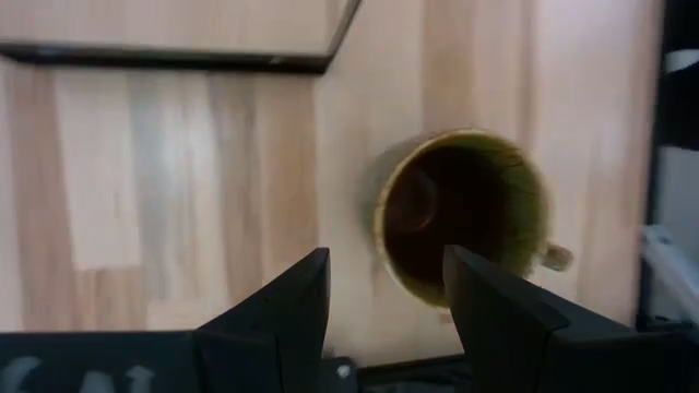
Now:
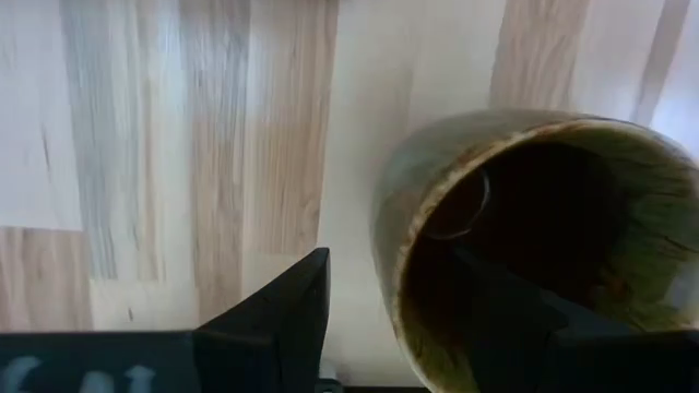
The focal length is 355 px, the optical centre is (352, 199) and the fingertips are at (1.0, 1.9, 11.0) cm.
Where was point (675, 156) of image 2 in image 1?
[506, 143]
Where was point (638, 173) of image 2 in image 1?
[497, 156]
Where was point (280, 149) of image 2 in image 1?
[284, 184]
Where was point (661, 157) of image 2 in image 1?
[501, 144]
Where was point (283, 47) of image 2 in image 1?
[280, 116]
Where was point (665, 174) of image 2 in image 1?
[506, 153]
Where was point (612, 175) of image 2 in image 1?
[489, 161]
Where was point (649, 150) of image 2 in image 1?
[495, 141]
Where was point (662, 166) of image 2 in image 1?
[504, 149]
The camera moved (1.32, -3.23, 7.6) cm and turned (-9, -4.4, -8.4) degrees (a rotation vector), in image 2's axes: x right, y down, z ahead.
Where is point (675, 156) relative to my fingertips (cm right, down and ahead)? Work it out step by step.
In image 1: (506, 143)
Lens distortion: small
Without the rotation = (506, 143) rotated by (9, 4.4, 8.4) degrees = (557, 108)
Shift in x = 557 - 675 = -118 px
Pixels from centre = 557 - 352 = 205 px
Depth = (focal length * move right - pixels from centre * move ahead) / shift = (355 * 1.32 - 205 * 7.6) / (-118) = (468.6 - 1558) / (-118) = -1089.4 / (-118) = 9.2 cm
Right of the camera = (x - centre x) * depth / focal length = (675 - 352) * 9.2 / 355 = 8.4 cm
Down from the camera = (y - centre y) * depth / focal length = (156 - 199) * 9.2 / 355 = -1.1 cm
From the fingertips = (right, down, depth) - fingertips = (8.4, -1.1, 9.2) - (1.0, 1.9, 11.0) = (7.4, -3.0, -1.8) cm
If I closed now, would that point be between the fingertips? no
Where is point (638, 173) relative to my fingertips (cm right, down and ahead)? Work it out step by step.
In image 1: (497, 156)
Lens distortion: small
Without the rotation = (497, 156) rotated by (9, 4.4, 8.4) degrees = (544, 121)
Shift in x = 544 - 638 = -94 px
Pixels from centre = 544 - 352 = 192 px
Depth = (focal length * move right - pixels from centre * move ahead) / shift = (355 * 1.32 - 192 * 7.6) / (-94) = (468.6 - 1459.2) / (-94) = -990.6 / (-94) = 10.5 cm
Right of the camera = (x - centre x) * depth / focal length = (638 - 352) * 10.5 / 355 = 8.5 cm
Down from the camera = (y - centre y) * depth / focal length = (173 - 199) * 10.5 / 355 = -0.8 cm
From the fingertips = (right, down, depth) - fingertips = (8.5, -0.8, 10.5) - (1.0, 1.9, 11.0) = (7.5, -2.7, -0.5) cm
If I closed now, would that point be between the fingertips? no
